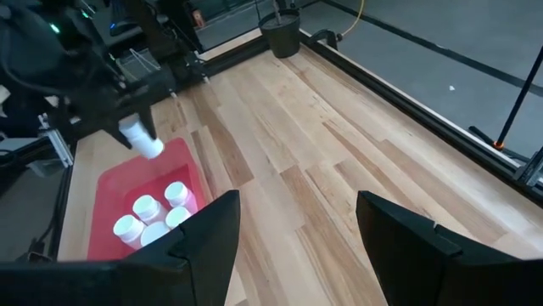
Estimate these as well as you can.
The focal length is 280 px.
the white cap at (x=176, y=215) offset left or right of the jaws: left: 165 mm
lateral gap from the jaws to the bottle at (x=129, y=228): left: 242 mm
vertical error from the tool axis to the white cap at (x=176, y=215), wrist view: down: 182 mm
gripper approach offset of the white cap at (x=176, y=215): 265 mm
